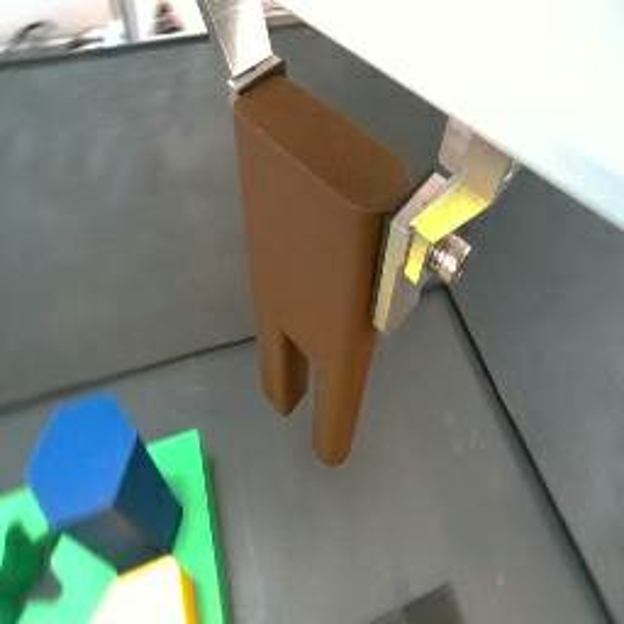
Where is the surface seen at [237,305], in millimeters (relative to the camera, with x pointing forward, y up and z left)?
(373, 5, 66)

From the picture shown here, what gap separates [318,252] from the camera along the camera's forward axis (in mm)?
126

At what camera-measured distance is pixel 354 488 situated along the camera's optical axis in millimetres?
326

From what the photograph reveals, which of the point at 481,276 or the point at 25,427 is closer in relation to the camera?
the point at 25,427

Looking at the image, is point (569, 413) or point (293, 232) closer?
point (293, 232)

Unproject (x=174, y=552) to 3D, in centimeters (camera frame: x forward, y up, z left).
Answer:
(25.2, -12.0, 8.7)

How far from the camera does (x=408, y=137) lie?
0.387 metres

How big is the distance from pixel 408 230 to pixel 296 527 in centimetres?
25.9

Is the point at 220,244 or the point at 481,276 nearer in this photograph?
the point at 220,244

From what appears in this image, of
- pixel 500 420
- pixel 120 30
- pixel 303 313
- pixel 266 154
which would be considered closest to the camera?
pixel 266 154

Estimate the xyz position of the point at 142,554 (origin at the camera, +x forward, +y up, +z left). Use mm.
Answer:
(225, -108, 97)

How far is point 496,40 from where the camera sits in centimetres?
6.4

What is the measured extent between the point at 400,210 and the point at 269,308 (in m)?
0.086

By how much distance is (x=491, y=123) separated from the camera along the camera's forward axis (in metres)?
0.071

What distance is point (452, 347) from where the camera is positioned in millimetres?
395

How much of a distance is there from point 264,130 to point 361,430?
0.884 ft

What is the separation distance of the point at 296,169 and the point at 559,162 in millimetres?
70

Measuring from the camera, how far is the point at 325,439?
205 mm

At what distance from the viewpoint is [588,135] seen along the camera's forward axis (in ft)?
0.198

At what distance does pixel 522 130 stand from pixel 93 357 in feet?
1.216

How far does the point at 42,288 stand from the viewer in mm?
331

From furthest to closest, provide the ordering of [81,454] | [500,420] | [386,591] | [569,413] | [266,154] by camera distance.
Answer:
[500,420] → [569,413] → [386,591] → [81,454] → [266,154]

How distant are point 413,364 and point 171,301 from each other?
9.49 inches
